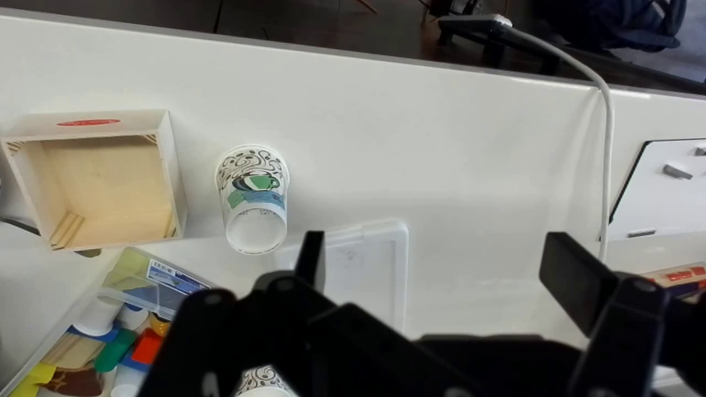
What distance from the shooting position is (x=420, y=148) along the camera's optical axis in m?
0.536

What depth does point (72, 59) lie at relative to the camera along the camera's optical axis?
1.275ft

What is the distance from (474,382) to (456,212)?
55.4 centimetres

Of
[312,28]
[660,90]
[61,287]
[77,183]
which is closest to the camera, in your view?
[77,183]

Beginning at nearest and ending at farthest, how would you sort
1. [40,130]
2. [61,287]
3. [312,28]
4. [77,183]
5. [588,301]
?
1. [588,301]
2. [40,130]
3. [77,183]
4. [61,287]
5. [312,28]

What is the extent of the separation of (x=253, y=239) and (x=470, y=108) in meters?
0.320

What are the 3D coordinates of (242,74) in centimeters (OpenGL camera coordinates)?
(-11.8, 13.3, -43.4)

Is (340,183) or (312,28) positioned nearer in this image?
(340,183)

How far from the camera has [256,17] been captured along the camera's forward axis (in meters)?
1.110

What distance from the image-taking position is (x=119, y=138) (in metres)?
0.435

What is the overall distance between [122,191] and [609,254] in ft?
2.647

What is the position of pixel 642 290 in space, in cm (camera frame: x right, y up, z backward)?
(8.0, -2.5, -11.2)

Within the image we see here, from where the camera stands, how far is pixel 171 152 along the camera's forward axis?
0.438m

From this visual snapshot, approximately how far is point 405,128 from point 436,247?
0.218 metres

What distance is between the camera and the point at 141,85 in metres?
0.415

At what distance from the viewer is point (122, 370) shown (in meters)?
0.569

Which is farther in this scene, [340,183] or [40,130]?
[340,183]

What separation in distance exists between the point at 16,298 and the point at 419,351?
61.0 centimetres

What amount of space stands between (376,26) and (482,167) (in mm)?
780

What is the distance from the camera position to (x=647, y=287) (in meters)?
0.112

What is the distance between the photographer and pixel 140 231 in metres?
0.464

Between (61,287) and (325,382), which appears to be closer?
(325,382)

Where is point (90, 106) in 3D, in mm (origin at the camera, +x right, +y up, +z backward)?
(-266, 93, -414)
